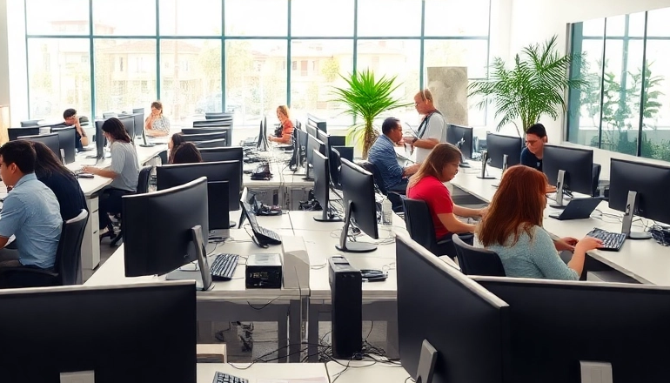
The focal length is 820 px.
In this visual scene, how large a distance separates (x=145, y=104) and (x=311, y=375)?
38.7 feet

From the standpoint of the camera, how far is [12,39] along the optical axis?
12695 mm

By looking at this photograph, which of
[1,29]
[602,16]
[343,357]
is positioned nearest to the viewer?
[343,357]

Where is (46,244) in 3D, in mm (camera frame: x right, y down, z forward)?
(-1633, 298, 4535)

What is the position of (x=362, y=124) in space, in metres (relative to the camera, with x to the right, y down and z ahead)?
(0.44, -1.08, 13.42)

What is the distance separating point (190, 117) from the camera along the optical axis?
14.1m

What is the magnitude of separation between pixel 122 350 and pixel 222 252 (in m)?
2.64

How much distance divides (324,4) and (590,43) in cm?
492

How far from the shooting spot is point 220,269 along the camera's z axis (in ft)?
13.3

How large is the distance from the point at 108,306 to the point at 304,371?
39.0 inches

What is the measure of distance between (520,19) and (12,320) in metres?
12.2

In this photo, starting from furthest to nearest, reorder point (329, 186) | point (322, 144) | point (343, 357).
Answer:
point (322, 144), point (329, 186), point (343, 357)

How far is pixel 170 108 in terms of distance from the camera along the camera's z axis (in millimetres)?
14009

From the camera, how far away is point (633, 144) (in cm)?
940

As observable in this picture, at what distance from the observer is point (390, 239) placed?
5097mm

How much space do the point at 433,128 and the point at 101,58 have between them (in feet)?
23.1

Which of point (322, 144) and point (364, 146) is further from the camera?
point (364, 146)

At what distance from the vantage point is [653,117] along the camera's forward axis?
354 inches

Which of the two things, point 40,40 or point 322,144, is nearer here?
point 322,144

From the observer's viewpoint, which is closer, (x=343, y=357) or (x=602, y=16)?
(x=343, y=357)

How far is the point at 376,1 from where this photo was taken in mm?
13998

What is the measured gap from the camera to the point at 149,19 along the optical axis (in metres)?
13.7

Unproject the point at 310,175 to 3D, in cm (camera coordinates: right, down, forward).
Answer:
(-24, -16, 793)
